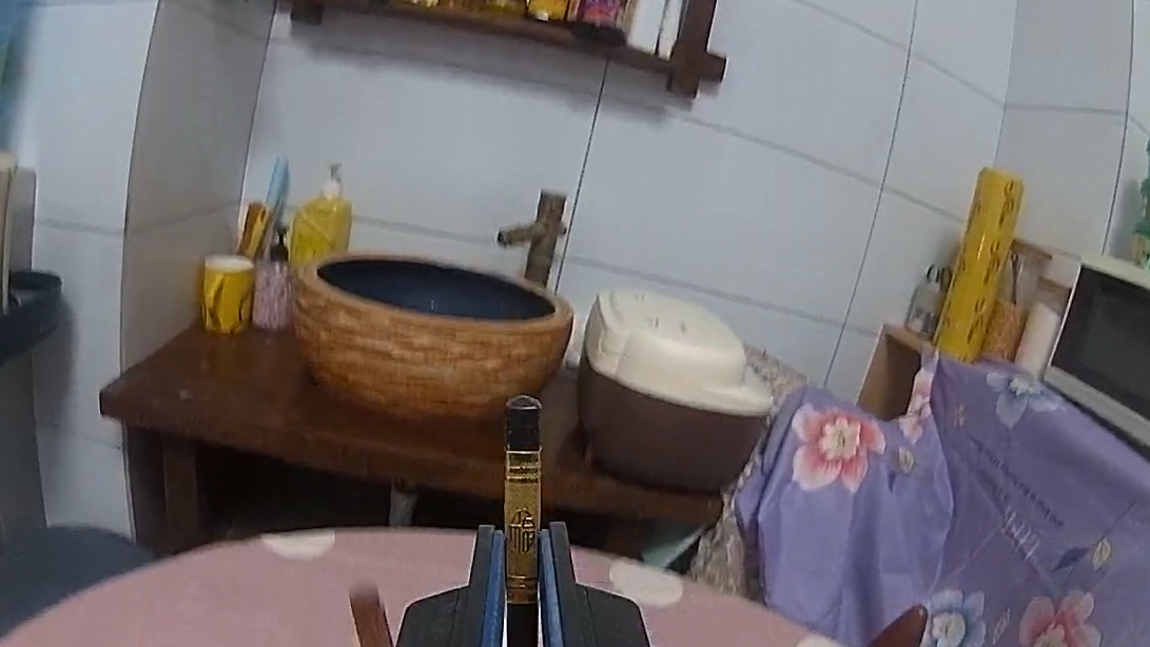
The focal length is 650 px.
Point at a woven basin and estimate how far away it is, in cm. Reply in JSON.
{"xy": [431, 334], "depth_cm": 70.6}
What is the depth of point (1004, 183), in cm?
87.8
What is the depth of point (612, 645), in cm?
8.6
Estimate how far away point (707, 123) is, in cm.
104.9
